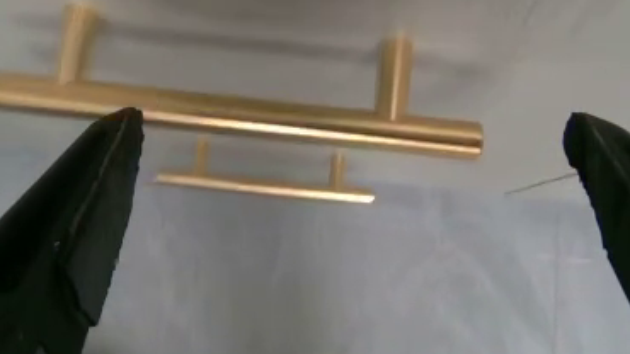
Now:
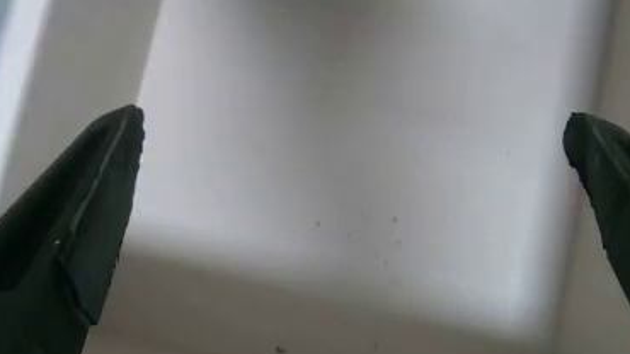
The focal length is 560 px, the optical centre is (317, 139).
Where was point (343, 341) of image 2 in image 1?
out of view
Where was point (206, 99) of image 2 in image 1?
out of view
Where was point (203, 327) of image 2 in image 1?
out of view
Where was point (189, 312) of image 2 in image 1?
out of view
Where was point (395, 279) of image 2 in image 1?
out of view
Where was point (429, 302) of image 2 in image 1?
out of view
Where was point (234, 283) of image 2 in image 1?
out of view
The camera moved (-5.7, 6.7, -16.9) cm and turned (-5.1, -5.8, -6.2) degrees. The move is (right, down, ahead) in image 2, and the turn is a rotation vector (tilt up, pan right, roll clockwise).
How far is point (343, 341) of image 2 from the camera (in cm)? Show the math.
Same point in image 1: out of view, so can't triangulate
Depth by eye: about 37.9 cm
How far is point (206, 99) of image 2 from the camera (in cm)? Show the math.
Same point in image 1: out of view, so can't triangulate
Depth by eye: about 38.8 cm
